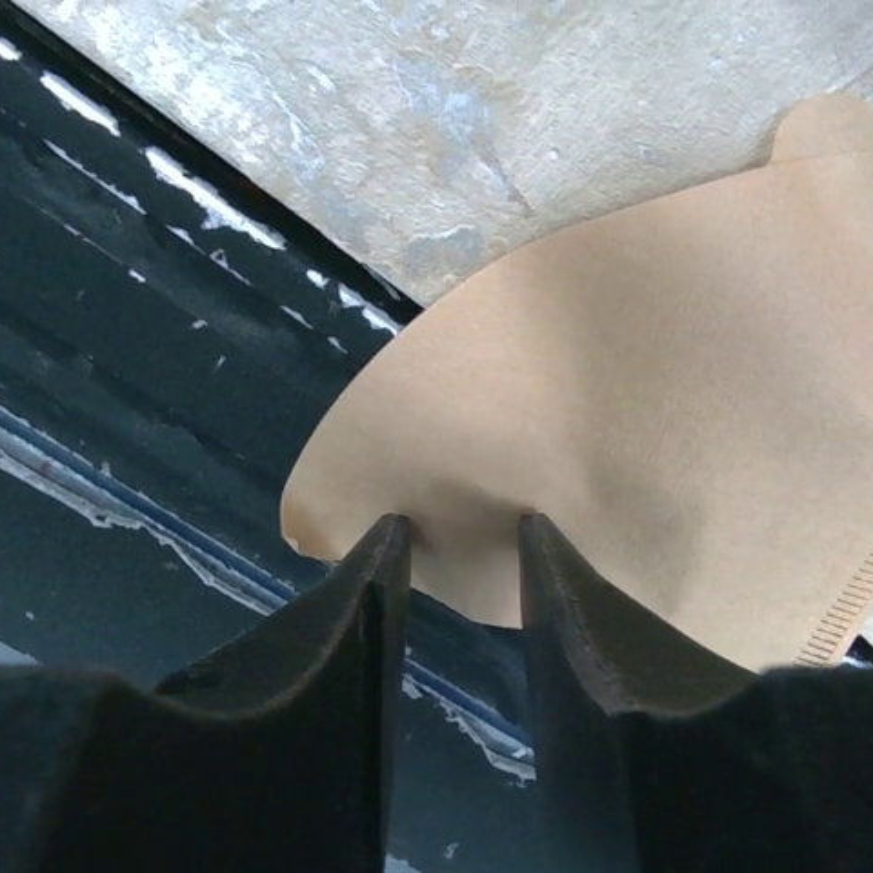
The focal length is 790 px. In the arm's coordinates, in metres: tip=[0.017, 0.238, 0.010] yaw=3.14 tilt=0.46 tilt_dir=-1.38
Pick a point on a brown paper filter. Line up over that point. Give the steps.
Brown paper filter: pixel (704, 381)
Going straight down, the gripper lands at: (462, 529)
Gap right in the image ~ 0.042 m
Gap up in the image ~ 0.031 m
Image right, in the arm's axes = (cos(yaw), sin(yaw)) = (cos(3.14), sin(3.14)) = (-1.000, 0.002)
Image up, in the arm's axes = (-sin(yaw), cos(yaw)) = (-0.002, -1.000)
Move = gap right * image right + gap up * image up = 0.042 * (-1.000, 0.002) + 0.031 * (-0.002, -1.000) = (-0.042, -0.031) m
New position = tip + move = (0.017, 0.238) + (-0.042, -0.031) = (-0.025, 0.207) m
Length of the move = sqrt((-0.042)**2 + (-0.031)**2) = 0.052 m
Lined up before the move (within 0.02 m)? 0.052 >= 0.02, so no
